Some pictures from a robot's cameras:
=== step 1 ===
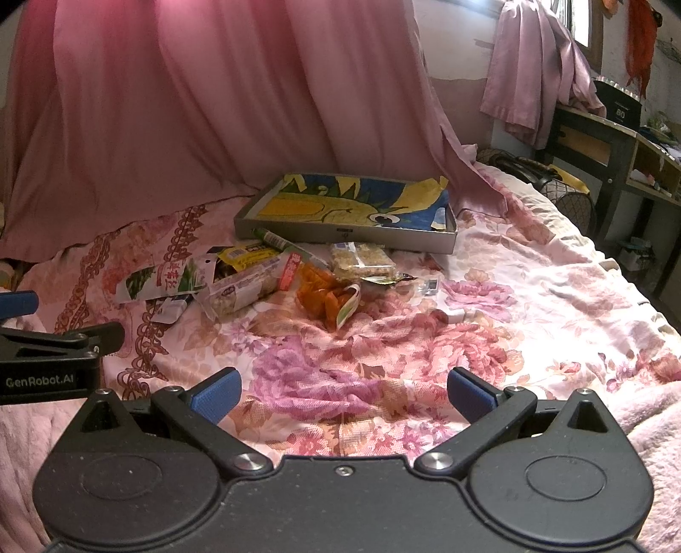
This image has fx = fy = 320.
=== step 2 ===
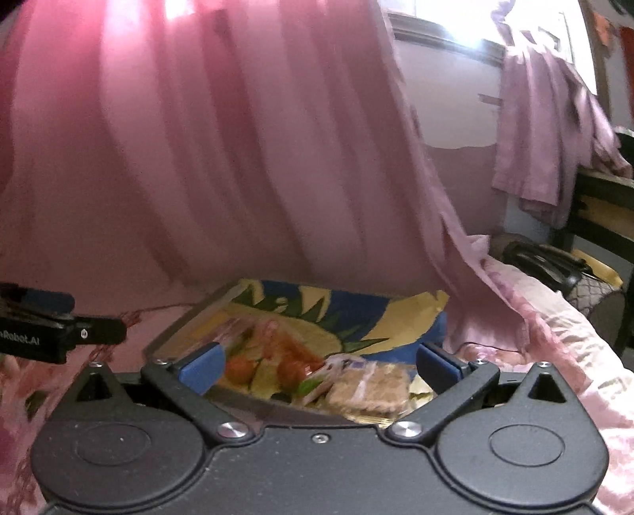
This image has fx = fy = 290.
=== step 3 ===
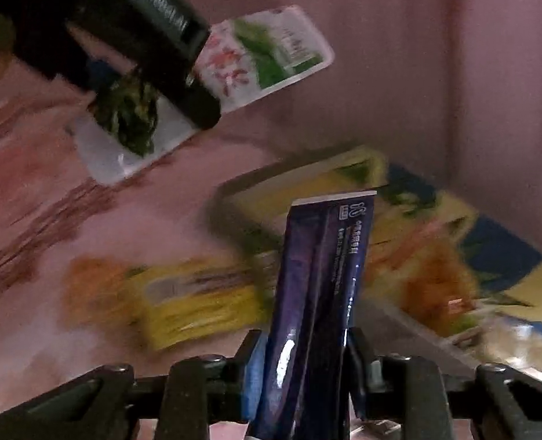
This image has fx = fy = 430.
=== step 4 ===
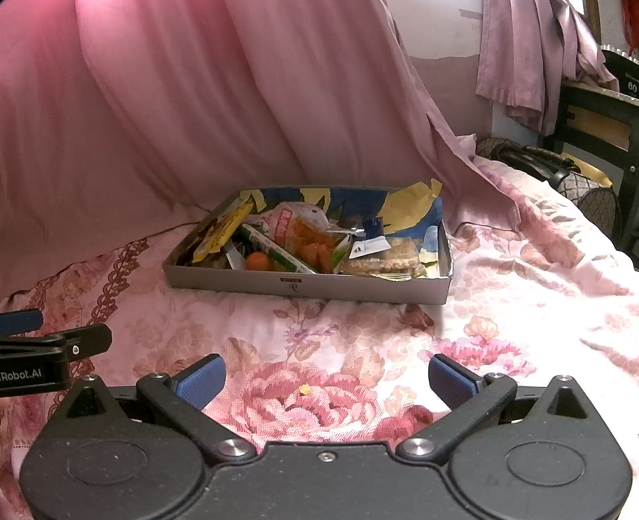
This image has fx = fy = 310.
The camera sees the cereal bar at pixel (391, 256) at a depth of 31.7 centimeters.
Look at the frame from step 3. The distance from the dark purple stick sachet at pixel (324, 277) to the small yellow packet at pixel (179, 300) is 16.7 centimeters.
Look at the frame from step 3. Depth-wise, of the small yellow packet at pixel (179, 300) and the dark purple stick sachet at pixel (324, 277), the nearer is the dark purple stick sachet.
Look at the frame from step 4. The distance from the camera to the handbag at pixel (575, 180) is 41.9 centimeters.
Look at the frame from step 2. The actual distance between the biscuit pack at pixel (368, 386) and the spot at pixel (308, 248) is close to 30.6 centimeters.
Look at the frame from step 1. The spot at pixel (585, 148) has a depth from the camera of 67.5 centimeters.
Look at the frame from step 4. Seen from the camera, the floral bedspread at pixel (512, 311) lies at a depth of 30.2 centimeters.
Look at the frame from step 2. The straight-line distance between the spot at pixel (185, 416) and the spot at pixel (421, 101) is 67.9 centimeters.
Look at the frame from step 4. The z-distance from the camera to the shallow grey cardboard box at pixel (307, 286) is 33.8 centimeters.
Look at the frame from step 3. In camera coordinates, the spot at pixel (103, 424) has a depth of 6.6 centimeters.
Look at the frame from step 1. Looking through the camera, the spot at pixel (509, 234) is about 52.8 centimeters away.
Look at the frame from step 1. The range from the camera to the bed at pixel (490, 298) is 42.1 centimeters.
